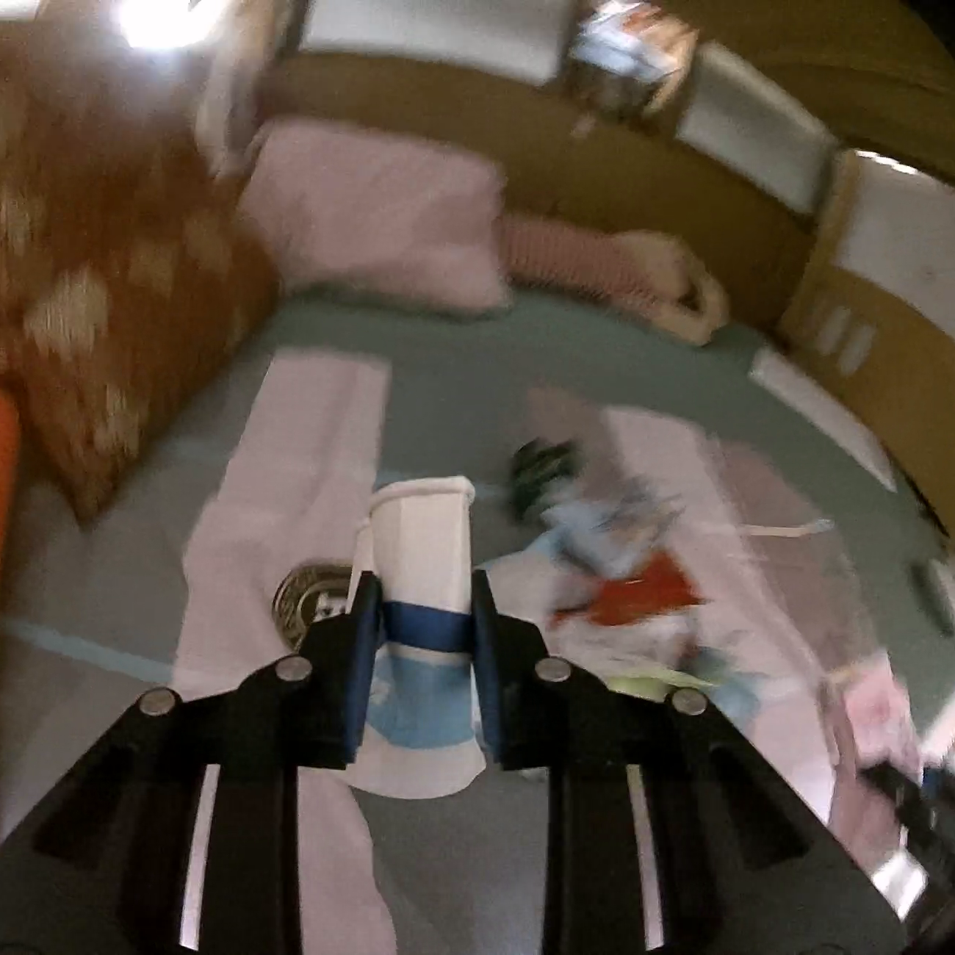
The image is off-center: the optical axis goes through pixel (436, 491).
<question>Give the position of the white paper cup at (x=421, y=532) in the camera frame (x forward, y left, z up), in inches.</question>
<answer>4.3, 0.0, -0.6</answer>
